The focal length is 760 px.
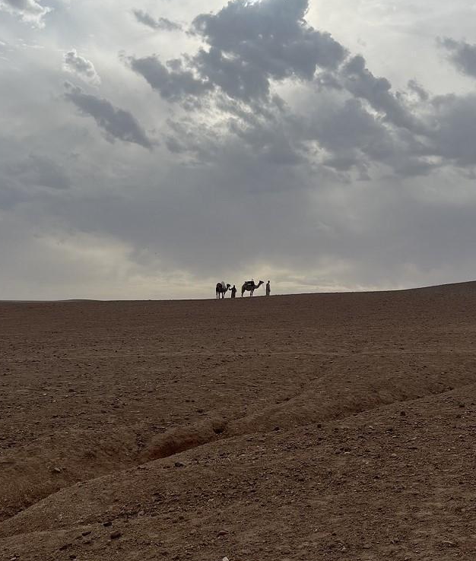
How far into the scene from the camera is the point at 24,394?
1529 centimetres

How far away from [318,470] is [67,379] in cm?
818

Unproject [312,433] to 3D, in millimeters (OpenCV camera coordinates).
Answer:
(1176, 2408, 11893)

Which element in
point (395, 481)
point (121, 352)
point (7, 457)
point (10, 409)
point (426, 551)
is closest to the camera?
point (426, 551)

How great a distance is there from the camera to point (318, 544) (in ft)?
24.8

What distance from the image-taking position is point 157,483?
10101mm

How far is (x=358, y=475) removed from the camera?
382 inches

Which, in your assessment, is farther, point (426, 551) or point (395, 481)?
point (395, 481)

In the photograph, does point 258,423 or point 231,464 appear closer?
point 231,464

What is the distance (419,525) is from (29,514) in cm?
509

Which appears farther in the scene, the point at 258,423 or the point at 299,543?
the point at 258,423

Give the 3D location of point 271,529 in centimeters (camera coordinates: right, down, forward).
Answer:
(36, 268, 813)

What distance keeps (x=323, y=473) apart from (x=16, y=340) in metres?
16.1

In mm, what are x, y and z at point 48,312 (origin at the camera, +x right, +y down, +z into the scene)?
(-8322, 1421, 33095)

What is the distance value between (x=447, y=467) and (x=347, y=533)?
2488 mm

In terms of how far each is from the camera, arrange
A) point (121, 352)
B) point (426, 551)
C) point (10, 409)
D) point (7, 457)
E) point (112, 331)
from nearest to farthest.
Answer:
point (426, 551)
point (7, 457)
point (10, 409)
point (121, 352)
point (112, 331)

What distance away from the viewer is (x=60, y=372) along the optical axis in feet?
57.2

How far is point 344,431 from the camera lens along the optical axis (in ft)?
39.0

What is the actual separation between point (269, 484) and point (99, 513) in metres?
2.15

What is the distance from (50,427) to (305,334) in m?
11.8

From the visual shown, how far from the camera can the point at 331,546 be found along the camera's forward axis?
7452 millimetres

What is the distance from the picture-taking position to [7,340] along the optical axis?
2392cm

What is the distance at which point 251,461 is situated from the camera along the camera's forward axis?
10671 mm
